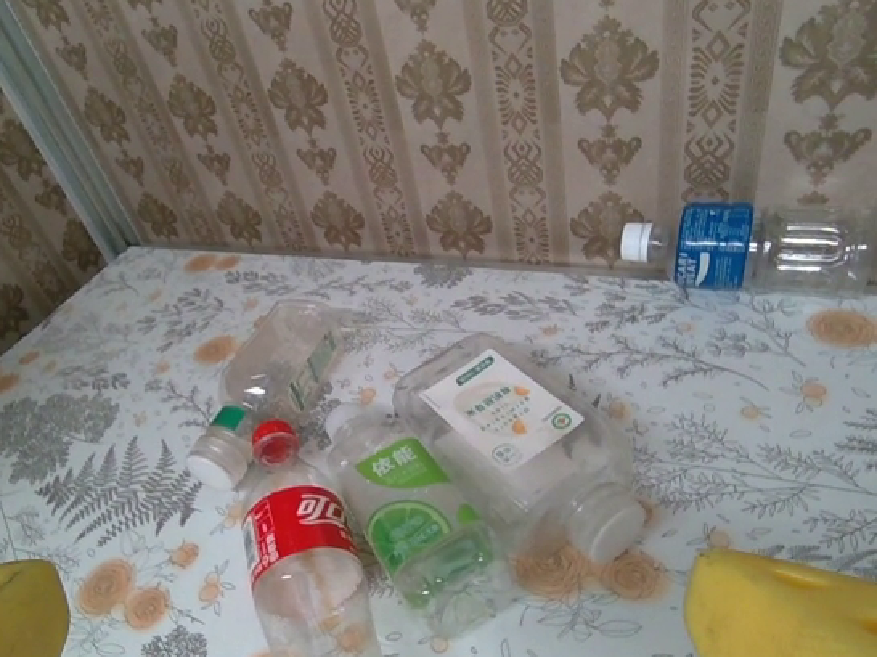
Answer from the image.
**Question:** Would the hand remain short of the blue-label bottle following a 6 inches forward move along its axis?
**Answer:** yes

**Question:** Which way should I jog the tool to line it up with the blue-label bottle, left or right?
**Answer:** right

